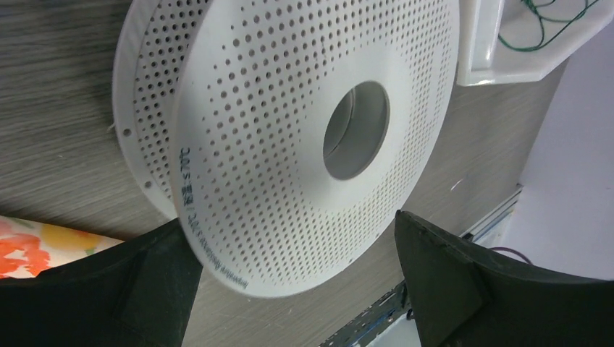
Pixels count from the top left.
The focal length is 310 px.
Which way, and how far, should the hand shift sideways to be centered on the perforated plastic spool at (282,222)?
left: 0.9 cm
